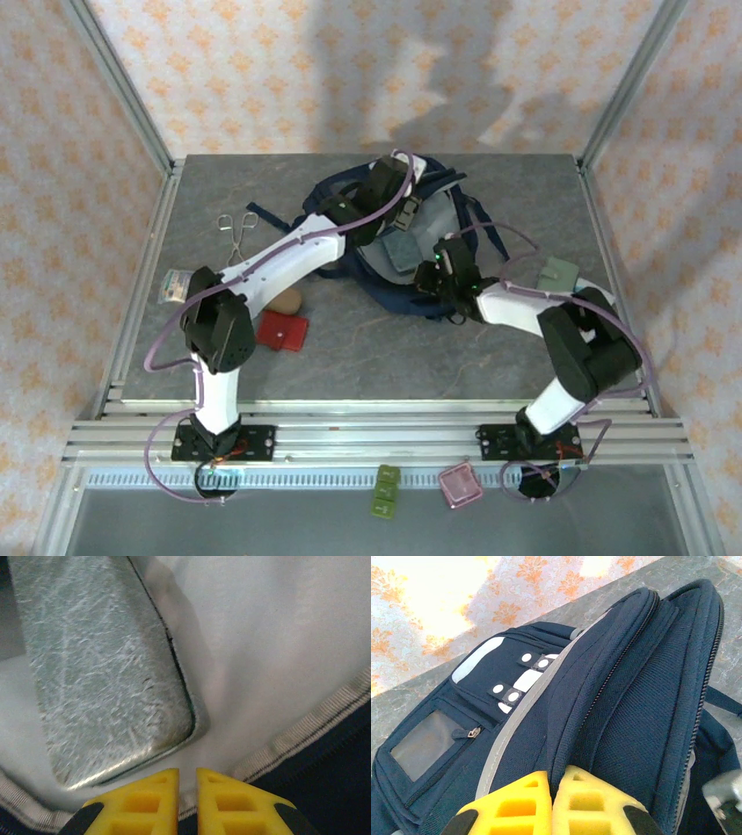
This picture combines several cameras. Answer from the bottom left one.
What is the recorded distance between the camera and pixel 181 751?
12.0 centimetres

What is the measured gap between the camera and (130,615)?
0.338 ft

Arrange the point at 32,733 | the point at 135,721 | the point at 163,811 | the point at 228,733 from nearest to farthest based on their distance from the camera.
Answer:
the point at 163,811 → the point at 135,721 → the point at 228,733 → the point at 32,733

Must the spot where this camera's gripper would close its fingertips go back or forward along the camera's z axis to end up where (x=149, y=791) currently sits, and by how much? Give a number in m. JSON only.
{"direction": "back", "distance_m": 0.023}

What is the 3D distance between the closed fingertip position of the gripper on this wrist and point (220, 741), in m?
0.029

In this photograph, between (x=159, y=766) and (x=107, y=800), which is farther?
(x=159, y=766)

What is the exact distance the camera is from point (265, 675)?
110 mm

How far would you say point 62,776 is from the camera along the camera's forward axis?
0.325 feet

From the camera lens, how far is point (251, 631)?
11.5 centimetres

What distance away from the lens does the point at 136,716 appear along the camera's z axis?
9.3 cm

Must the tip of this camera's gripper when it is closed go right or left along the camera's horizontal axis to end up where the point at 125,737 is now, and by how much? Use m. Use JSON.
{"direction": "left", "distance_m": 0.026}

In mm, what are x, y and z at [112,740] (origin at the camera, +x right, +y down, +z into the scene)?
(-32, 20, 95)

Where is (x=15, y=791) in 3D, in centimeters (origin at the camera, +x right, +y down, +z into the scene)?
(-10.0, 5.6, 13.0)

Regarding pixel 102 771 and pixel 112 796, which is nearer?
pixel 112 796

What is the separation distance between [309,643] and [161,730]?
0.079 metres

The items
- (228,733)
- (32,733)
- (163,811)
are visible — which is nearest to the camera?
(163,811)

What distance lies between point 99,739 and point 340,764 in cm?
10.0

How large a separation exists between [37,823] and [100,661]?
0.308 feet

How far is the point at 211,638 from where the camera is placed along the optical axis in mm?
121

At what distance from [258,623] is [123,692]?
0.243 feet

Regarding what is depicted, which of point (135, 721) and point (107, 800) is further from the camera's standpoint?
point (135, 721)

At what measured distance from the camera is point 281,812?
59 millimetres

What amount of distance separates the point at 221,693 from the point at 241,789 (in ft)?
0.177

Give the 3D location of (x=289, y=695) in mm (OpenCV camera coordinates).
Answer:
(48, 1, 107)

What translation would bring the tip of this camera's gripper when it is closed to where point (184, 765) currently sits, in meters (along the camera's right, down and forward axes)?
(-0.002, 0.002, 0.025)

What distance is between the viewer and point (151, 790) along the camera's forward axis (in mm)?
71
